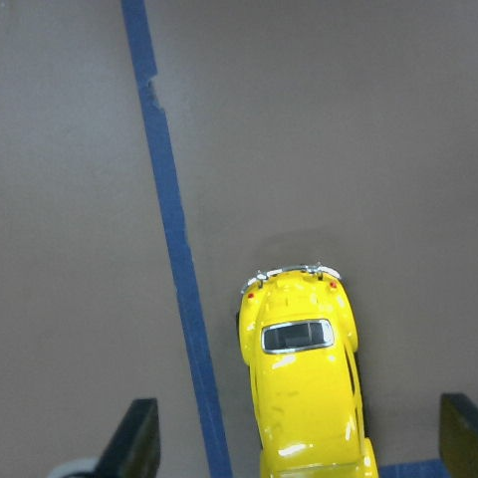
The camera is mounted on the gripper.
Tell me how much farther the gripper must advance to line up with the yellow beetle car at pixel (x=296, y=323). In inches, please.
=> 0.5 in
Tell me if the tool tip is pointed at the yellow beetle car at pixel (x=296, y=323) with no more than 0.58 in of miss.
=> Nope
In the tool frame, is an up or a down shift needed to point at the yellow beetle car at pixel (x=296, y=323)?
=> Up
